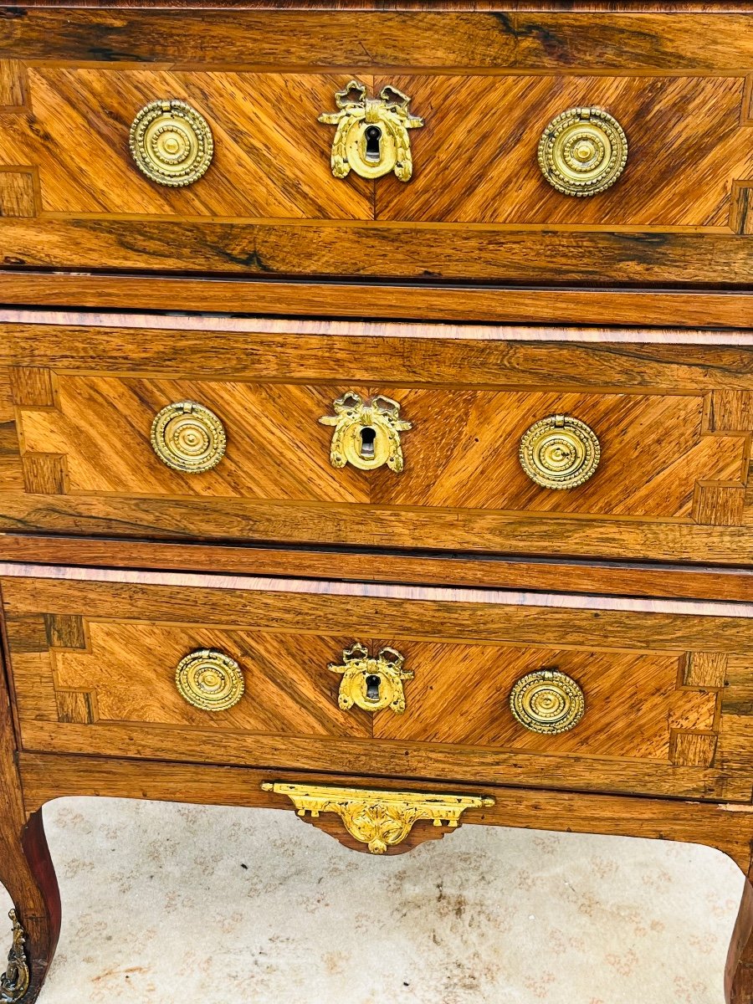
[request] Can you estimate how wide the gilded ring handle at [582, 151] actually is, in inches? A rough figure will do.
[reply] 2 inches.
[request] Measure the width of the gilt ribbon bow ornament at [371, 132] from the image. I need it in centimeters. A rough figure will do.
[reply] 7 centimeters.
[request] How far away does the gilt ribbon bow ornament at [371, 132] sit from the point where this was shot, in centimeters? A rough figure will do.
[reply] 99 centimeters.
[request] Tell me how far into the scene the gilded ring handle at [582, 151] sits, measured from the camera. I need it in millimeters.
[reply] 980 millimeters.
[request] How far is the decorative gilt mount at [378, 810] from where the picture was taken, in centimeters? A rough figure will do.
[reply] 118 centimeters.
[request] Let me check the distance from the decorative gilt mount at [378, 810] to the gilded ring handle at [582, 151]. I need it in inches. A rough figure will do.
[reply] 21 inches.
